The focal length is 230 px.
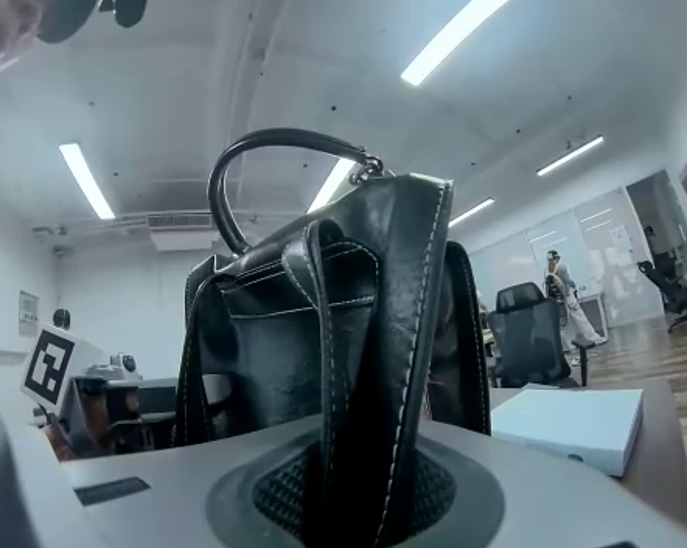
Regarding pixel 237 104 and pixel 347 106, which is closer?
pixel 237 104

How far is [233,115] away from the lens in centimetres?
228.5

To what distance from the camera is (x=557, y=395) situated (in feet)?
1.391

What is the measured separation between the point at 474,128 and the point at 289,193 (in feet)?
11.518

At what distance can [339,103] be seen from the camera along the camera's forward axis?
271.2 centimetres

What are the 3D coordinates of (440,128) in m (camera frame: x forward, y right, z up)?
(3.338, 1.520, 2.413)

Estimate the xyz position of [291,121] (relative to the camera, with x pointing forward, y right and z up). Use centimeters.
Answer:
(283.0, -70.5, 200.4)

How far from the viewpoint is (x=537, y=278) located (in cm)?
406.2

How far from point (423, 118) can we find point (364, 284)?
13.163 ft

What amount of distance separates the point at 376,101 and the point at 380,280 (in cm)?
354.9

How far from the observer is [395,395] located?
8.2cm

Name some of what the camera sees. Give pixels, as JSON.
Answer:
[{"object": "backpack", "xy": [282, 331]}]

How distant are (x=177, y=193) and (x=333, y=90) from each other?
8.565 ft

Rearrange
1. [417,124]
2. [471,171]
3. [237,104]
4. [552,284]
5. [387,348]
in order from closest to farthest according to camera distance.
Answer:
[387,348]
[237,104]
[552,284]
[417,124]
[471,171]

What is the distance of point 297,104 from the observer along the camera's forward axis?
260.3cm

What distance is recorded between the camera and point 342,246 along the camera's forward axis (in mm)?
112

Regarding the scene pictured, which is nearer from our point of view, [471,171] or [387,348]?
[387,348]

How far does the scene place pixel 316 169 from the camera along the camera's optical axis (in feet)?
12.853
